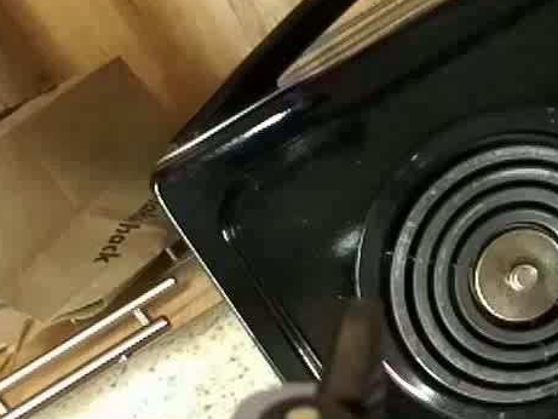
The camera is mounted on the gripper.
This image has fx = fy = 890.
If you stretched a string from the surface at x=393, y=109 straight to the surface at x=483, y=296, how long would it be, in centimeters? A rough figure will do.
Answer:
11 centimeters
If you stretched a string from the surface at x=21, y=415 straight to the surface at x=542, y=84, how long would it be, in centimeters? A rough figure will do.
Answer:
40 centimeters
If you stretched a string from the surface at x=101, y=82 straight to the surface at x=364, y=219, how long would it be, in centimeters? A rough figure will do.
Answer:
65 centimeters
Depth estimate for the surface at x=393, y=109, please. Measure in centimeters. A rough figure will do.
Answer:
47 centimeters
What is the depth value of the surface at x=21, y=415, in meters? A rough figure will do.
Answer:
0.63 meters
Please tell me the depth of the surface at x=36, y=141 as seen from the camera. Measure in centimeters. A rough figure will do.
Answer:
95 centimeters
